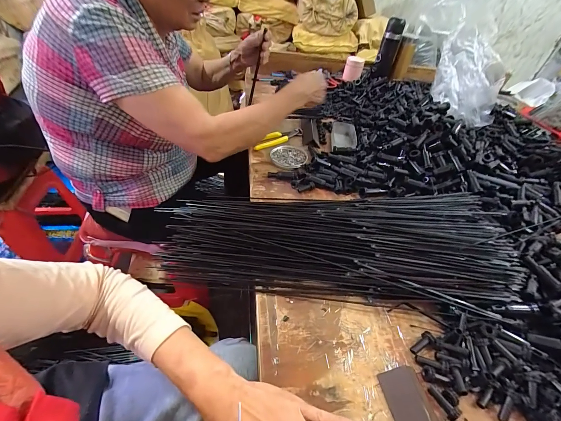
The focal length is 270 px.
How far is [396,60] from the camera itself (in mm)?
1027

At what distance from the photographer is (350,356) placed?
362 mm

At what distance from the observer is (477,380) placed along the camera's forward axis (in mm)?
338

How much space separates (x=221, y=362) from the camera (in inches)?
12.60

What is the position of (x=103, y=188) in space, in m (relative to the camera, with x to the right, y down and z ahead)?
(-0.444, -0.056, 0.671)

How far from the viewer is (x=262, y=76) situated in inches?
40.80

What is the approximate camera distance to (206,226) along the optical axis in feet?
1.502

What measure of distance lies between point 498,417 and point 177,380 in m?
0.387

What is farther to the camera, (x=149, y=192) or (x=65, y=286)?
(x=149, y=192)

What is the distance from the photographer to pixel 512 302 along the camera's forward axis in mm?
403

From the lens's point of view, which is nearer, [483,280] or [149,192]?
[483,280]

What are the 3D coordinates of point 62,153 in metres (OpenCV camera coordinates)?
(-0.506, -0.133, 0.623)

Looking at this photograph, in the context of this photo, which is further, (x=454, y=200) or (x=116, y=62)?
(x=454, y=200)

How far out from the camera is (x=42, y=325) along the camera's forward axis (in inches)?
11.13

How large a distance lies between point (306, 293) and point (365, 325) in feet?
0.316

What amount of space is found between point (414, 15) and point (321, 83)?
2.065 metres

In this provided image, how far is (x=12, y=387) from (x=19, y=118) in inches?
38.12

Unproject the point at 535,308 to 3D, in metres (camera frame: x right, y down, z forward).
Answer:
(0.375, 0.144, 0.396)

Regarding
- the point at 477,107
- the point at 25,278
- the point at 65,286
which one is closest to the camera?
the point at 25,278

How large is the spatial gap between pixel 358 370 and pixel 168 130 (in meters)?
0.522

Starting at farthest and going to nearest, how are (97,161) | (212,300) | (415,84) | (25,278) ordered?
(212,300), (415,84), (97,161), (25,278)

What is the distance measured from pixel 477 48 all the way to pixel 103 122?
937mm

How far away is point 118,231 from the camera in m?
0.726
